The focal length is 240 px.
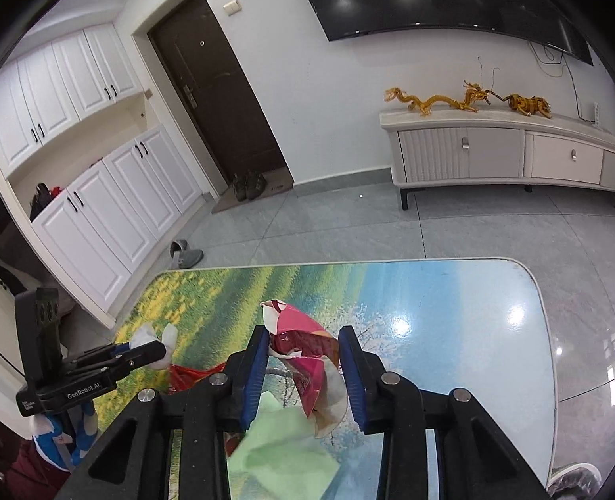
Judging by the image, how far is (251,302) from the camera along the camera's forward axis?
10.38 inches

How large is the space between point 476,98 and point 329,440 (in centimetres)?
125.5

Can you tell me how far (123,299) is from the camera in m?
1.364

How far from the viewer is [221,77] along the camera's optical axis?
1569 millimetres

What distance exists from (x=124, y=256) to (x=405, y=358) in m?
1.876

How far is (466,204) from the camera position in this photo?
3.097ft

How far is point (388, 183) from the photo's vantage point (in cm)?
129.0

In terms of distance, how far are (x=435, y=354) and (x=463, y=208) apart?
40.60 inches

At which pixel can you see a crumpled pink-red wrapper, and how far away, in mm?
[303, 343], 109 mm

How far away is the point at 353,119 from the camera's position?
3.630 feet

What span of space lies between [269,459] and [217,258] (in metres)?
1.329

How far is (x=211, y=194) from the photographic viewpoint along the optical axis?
2.190 metres

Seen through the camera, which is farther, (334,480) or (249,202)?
(249,202)

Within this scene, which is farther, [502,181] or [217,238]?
[217,238]

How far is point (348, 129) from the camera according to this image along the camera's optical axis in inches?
45.60

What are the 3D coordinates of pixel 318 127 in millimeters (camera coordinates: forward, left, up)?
(1189, -61, 656)

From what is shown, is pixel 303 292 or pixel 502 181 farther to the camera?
pixel 502 181

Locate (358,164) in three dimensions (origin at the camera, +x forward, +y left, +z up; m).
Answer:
(1.284, -0.284, 0.482)
